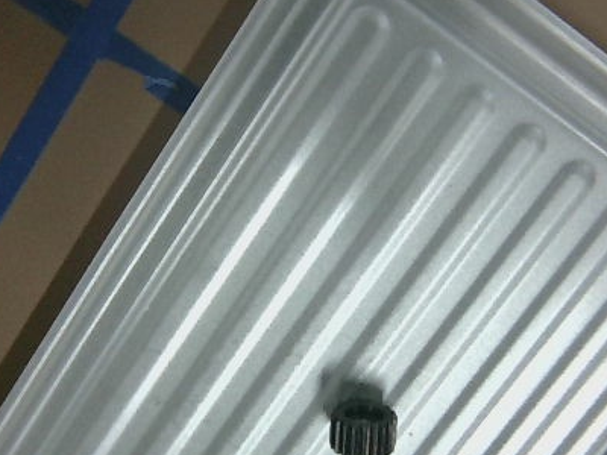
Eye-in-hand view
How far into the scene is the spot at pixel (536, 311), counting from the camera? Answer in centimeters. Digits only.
23.0
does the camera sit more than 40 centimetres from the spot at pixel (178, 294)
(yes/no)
No
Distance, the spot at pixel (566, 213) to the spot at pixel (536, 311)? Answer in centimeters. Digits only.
3.4
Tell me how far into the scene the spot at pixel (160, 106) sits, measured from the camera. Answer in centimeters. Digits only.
22.0
